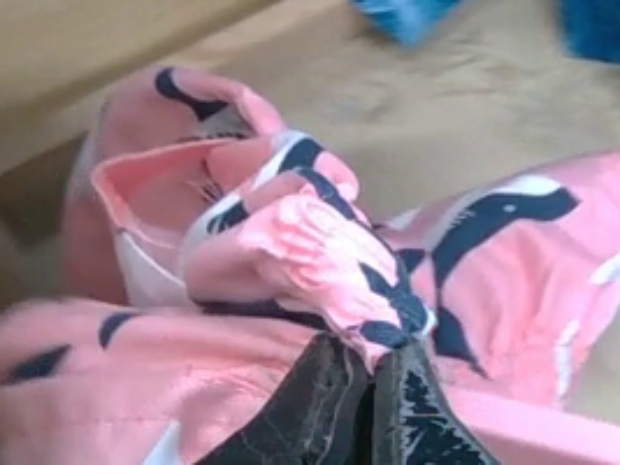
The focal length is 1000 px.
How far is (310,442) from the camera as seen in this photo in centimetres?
9.9

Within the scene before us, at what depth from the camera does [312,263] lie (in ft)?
0.465

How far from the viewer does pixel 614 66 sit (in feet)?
1.908

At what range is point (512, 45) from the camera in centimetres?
57.1

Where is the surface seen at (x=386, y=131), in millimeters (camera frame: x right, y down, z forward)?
(43, -55, 540)

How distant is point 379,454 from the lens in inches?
3.81

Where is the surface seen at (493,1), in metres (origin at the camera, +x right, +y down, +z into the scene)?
(0.109, -0.136, 0.577)

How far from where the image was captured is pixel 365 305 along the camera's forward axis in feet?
0.453

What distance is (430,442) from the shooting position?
0.325ft

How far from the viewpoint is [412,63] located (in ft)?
1.818

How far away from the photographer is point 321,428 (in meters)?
0.103
